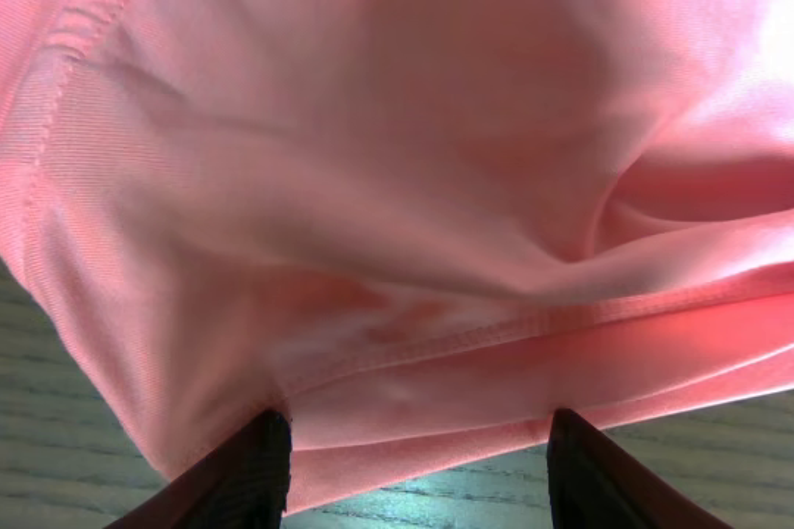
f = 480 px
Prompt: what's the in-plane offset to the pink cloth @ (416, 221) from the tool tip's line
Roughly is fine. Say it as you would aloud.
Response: Zero centimetres to the right, four centimetres up

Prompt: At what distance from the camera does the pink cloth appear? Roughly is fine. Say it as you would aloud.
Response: Nine centimetres

